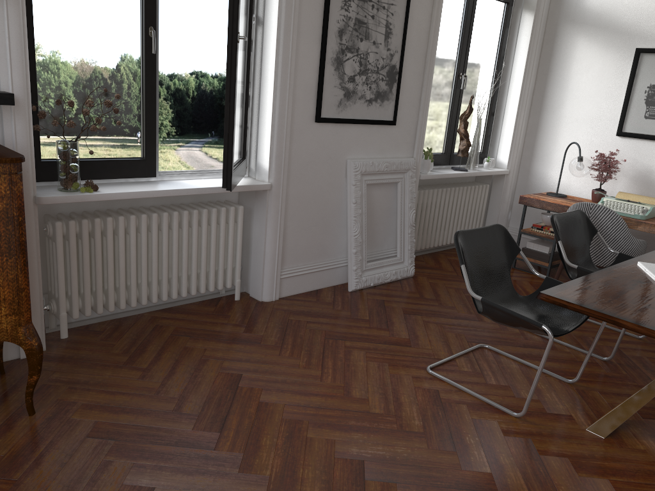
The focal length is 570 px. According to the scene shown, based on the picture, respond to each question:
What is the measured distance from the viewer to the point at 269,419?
2.79 metres

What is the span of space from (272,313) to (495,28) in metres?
3.90

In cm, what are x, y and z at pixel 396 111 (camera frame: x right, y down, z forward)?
(57, -121, 468)

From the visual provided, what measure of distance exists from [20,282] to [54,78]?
1.33 meters

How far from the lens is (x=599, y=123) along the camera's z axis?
18.6ft

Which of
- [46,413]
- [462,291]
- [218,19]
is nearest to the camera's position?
[46,413]

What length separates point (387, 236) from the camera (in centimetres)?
510

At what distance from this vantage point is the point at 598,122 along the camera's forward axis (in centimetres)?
568

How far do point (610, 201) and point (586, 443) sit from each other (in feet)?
9.69

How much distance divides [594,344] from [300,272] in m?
2.14

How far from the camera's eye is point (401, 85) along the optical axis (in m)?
4.68

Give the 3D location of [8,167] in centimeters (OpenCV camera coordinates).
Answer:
(-129, -36, 229)

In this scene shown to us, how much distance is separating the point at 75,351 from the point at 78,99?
4.78ft

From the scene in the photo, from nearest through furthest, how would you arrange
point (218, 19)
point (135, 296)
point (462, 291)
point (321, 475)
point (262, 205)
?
1. point (321, 475)
2. point (135, 296)
3. point (262, 205)
4. point (462, 291)
5. point (218, 19)

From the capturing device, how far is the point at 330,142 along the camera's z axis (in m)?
4.31

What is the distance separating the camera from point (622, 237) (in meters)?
4.53

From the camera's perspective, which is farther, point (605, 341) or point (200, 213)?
point (605, 341)

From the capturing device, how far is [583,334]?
13.9ft

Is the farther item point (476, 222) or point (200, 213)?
point (476, 222)

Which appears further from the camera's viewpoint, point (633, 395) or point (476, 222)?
point (476, 222)

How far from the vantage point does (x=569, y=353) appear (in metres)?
3.87

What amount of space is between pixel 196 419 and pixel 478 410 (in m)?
1.48

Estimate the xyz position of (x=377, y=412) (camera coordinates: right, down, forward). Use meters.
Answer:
(0.26, 0.80, 2.94)
